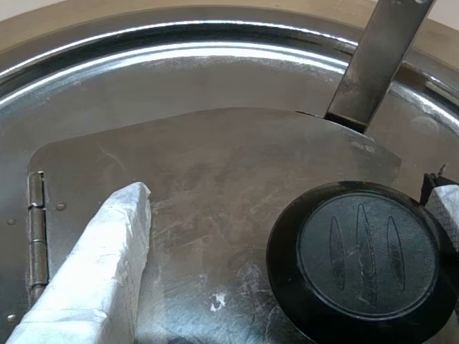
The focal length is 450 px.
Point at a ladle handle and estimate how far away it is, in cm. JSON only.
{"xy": [386, 41], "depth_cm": 13.5}
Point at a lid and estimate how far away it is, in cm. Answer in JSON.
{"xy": [221, 144], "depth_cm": 14.4}
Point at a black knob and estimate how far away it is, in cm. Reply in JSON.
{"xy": [366, 261], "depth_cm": 9.8}
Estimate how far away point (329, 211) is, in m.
0.102
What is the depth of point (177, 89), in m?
0.163
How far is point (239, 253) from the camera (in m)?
0.124
